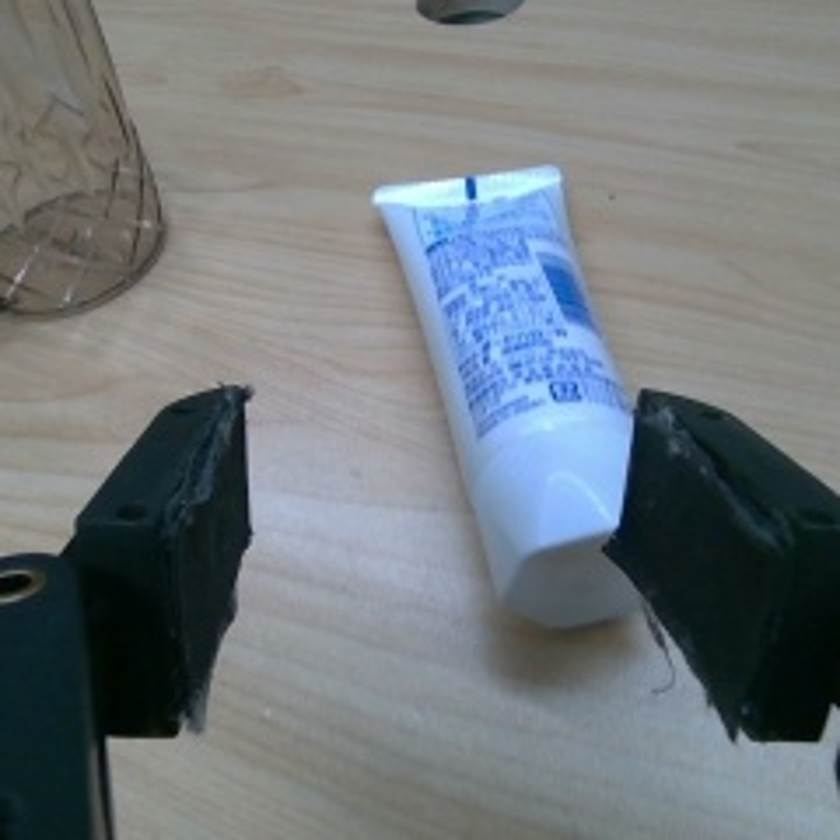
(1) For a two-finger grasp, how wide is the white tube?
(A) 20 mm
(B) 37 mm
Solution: B
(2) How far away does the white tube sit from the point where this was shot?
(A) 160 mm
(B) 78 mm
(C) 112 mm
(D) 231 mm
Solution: A
